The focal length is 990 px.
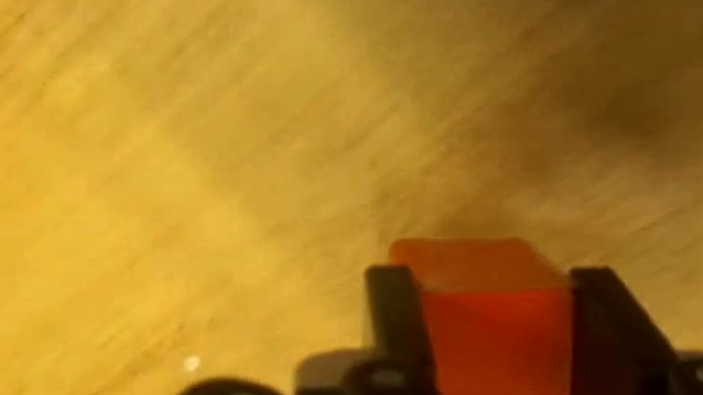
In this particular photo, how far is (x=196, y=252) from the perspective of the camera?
0.24 metres

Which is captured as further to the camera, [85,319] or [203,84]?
[85,319]

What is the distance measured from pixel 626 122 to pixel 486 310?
0.228 ft

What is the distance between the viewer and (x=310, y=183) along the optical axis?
22.6cm

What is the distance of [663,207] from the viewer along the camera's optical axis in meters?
0.22

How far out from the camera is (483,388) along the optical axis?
16.4 centimetres

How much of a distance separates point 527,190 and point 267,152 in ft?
0.19

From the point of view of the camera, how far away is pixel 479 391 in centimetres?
16.4

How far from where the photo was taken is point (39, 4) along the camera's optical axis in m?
0.21

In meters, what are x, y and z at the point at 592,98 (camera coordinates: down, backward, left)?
(-0.020, -0.209, -0.050)

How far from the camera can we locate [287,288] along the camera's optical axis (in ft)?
0.78

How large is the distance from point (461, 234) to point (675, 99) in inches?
2.12

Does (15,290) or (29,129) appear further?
(15,290)

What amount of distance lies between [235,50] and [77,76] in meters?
0.04

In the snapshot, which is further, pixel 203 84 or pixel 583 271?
pixel 203 84

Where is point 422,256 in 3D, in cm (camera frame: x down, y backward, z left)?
(1.2, -19.6, -1.4)

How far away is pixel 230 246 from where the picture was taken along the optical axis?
0.23 metres

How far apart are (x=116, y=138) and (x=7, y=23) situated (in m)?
0.03

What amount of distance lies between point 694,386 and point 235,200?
0.13 m

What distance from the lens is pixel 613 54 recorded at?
0.671 feet

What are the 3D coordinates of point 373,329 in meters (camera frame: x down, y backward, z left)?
(0.020, -0.146, -0.003)

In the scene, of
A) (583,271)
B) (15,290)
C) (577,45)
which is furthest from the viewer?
(15,290)

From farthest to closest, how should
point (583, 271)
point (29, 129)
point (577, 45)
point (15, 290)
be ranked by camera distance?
1. point (15, 290)
2. point (29, 129)
3. point (577, 45)
4. point (583, 271)
